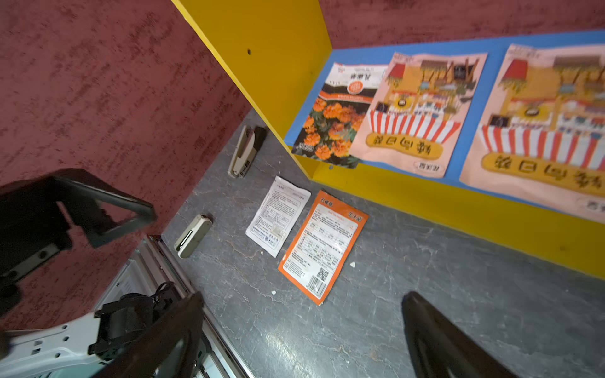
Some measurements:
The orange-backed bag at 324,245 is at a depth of 40 cm.
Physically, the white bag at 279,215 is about 15 cm in length.
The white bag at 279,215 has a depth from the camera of 47 cm.
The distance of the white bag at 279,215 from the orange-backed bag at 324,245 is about 12 cm.
